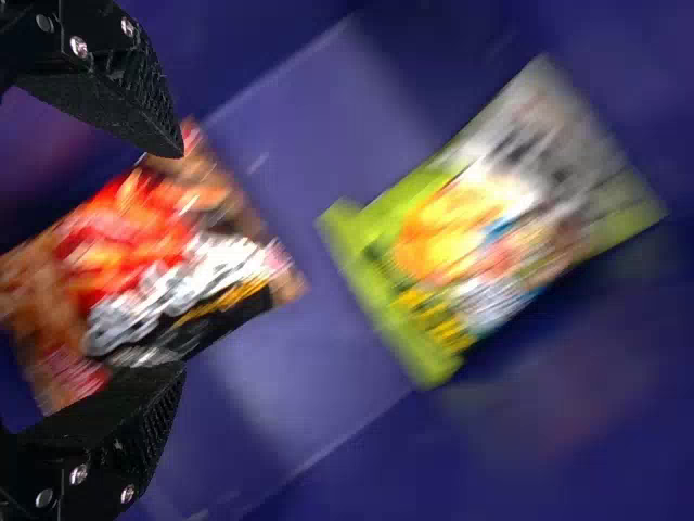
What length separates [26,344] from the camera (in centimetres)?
31.5

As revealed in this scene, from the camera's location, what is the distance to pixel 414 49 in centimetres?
37.8

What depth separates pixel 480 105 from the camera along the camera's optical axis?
0.38m

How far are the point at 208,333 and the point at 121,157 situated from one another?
0.505ft

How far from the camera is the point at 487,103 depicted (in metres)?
0.37

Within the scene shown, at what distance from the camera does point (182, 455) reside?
0.35 metres

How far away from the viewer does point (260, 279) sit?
1.103ft

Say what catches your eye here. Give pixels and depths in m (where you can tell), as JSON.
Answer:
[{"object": "red-and-brown snack bag", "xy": [141, 261], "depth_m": 0.318}, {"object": "green-and-grey snack bag", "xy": [488, 228]}]

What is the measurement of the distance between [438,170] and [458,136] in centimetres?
4.1

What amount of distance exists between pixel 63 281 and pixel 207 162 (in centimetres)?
14.0

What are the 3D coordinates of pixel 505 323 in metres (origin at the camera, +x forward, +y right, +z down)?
(0.344, 0.124, 0.053)

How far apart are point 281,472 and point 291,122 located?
0.979 feet

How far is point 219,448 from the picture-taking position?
1.163 ft

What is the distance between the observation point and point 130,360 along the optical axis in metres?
0.32

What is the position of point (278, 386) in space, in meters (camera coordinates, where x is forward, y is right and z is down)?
(0.358, -0.062, 0.108)
